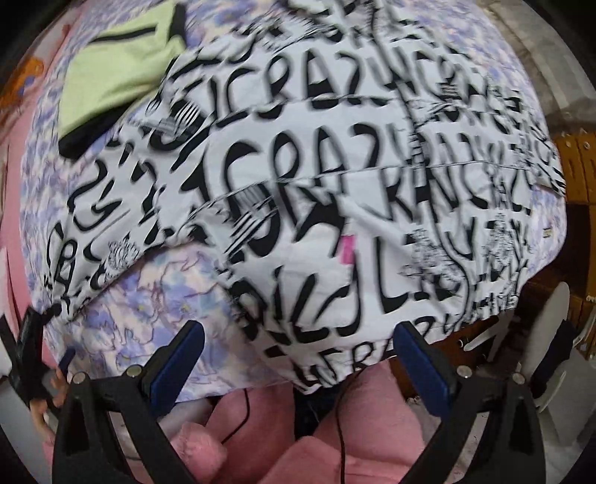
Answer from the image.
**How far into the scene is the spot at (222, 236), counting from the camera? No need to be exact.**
The spot at (222, 236) sits about 26 cm away.

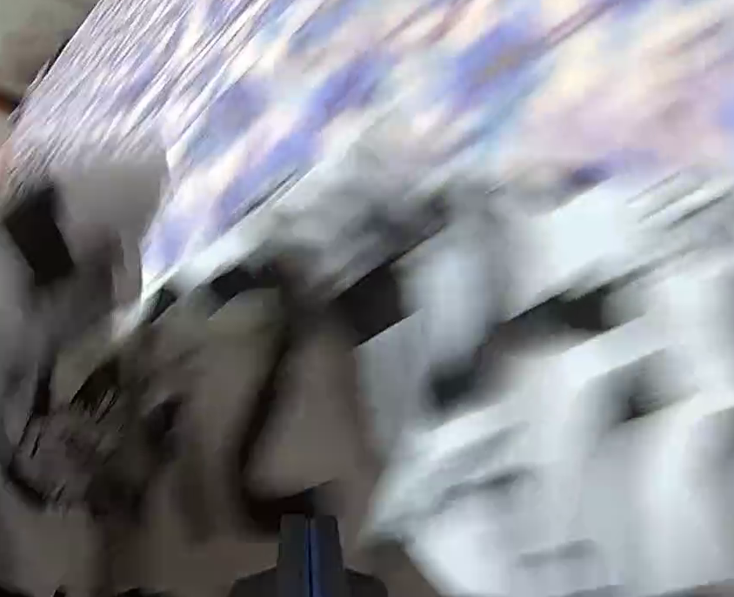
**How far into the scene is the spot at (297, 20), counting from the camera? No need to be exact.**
The spot at (297, 20) sits about 33 cm away.

